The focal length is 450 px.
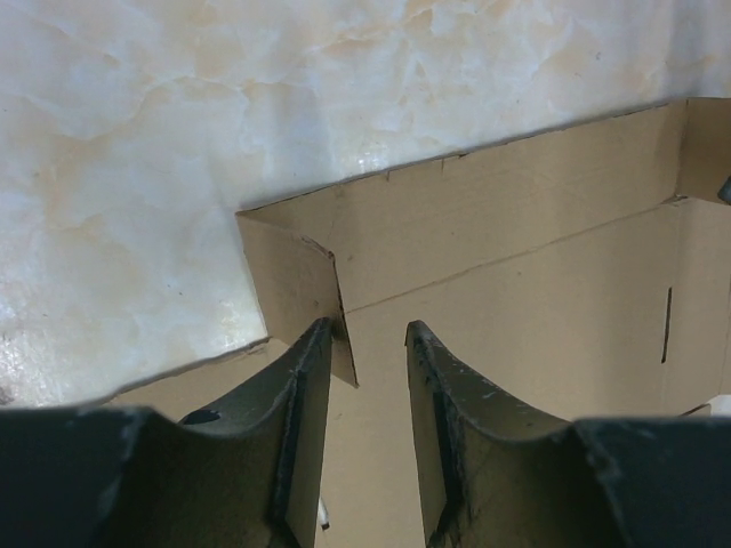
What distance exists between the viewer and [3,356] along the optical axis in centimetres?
16.1

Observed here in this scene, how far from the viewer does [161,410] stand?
18.9 centimetres

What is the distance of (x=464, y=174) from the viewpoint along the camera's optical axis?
21.0cm

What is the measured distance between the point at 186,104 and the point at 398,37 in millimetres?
87

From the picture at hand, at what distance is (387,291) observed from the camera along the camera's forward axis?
0.21m

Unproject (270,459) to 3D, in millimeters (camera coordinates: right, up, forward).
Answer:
(-14, -25, 60)

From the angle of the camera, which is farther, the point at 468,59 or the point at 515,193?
the point at 515,193

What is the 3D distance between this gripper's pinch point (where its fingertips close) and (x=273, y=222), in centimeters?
6.7

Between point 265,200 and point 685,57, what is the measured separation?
0.786 feet

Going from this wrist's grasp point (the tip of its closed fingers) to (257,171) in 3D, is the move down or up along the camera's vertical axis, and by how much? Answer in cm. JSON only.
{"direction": "up", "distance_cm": 6.0}

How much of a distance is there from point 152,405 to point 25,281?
0.07 metres

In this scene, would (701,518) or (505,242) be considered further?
(505,242)

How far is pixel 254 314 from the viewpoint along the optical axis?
0.19 metres

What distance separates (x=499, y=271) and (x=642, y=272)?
0.11 meters

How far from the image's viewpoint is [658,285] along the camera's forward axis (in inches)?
11.45

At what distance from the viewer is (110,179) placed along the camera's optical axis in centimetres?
15.7

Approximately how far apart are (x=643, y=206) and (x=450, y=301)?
0.449ft

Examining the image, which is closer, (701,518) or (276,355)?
(701,518)

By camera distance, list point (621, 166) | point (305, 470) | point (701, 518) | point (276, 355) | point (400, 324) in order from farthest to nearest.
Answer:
point (621, 166)
point (400, 324)
point (276, 355)
point (305, 470)
point (701, 518)

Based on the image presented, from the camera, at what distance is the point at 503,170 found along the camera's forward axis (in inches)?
8.57

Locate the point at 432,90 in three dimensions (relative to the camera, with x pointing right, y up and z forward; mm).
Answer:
(26, 79, 192)

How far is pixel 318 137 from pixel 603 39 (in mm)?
153

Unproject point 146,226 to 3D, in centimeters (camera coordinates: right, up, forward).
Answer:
(-8.4, 1.8, 16.6)

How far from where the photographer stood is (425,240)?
0.21 metres

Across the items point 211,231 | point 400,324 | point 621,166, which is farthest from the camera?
point 621,166

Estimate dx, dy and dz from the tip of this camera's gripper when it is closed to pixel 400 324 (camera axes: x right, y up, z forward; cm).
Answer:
(1.3, -0.6, 7.3)

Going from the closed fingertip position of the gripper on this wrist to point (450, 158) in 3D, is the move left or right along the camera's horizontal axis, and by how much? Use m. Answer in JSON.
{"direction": "right", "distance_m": 0.035}
